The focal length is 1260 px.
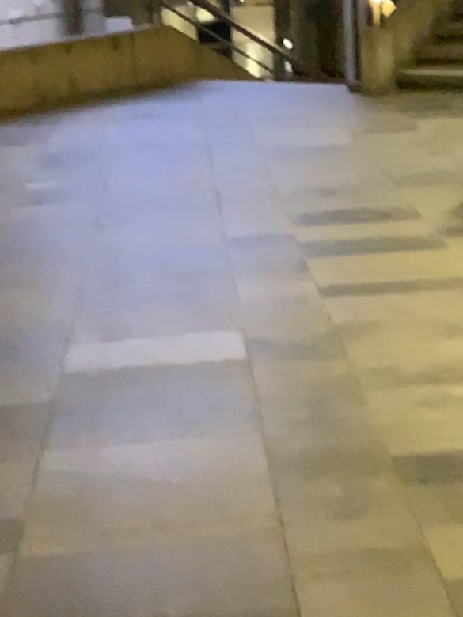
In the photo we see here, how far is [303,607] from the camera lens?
256cm

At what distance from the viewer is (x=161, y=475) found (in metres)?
3.20

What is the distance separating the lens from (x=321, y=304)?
4.49 metres

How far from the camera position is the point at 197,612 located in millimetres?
2563

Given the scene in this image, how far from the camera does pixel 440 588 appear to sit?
2.59 m

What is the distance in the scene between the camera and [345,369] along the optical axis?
3.86m
